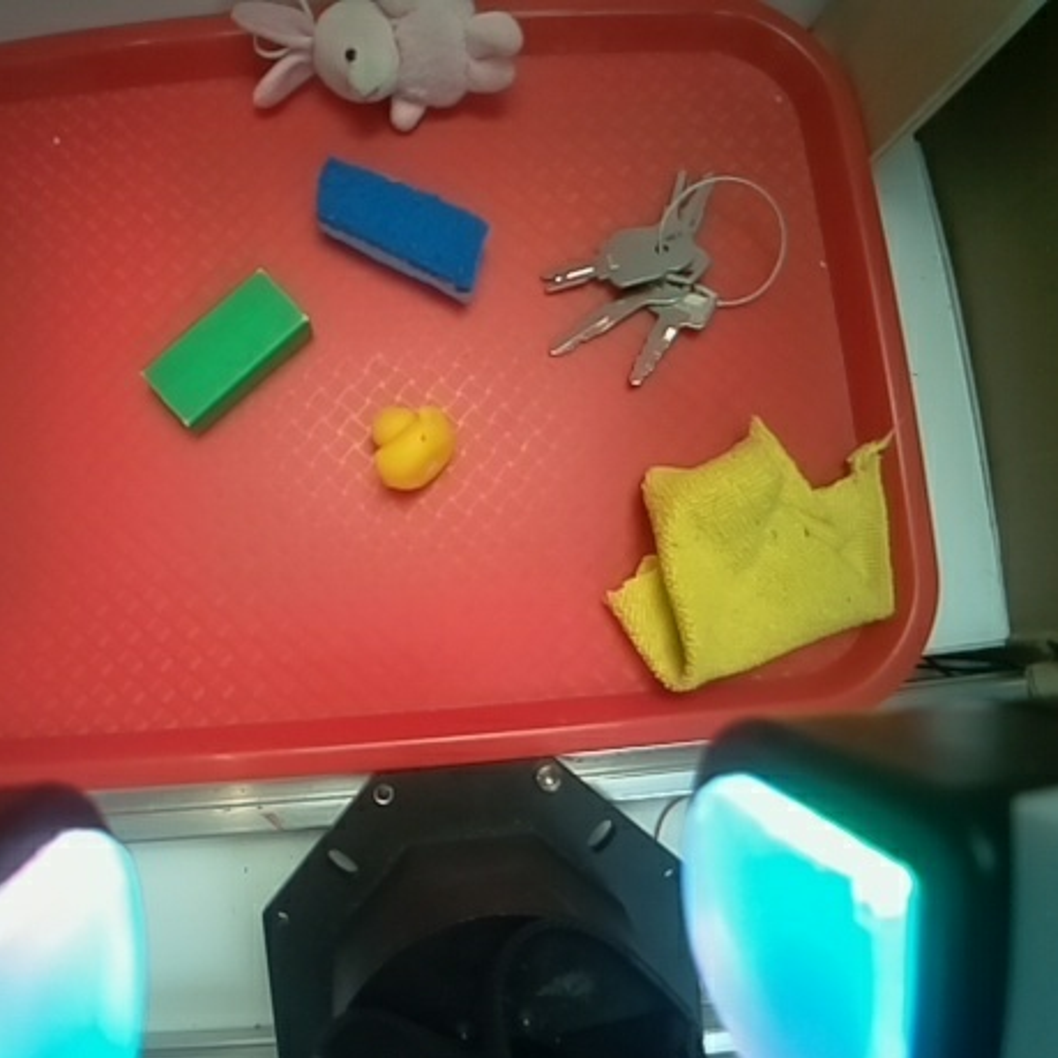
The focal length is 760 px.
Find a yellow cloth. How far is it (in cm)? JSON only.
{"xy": [761, 556], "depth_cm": 27.1}
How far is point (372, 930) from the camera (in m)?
0.231
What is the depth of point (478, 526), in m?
0.291
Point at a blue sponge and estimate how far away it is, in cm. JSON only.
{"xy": [404, 224], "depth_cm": 28.1}
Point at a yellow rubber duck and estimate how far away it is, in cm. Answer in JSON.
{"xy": [413, 446], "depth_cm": 26.4}
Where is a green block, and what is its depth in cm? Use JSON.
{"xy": [229, 346], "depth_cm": 28.0}
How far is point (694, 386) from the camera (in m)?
0.297
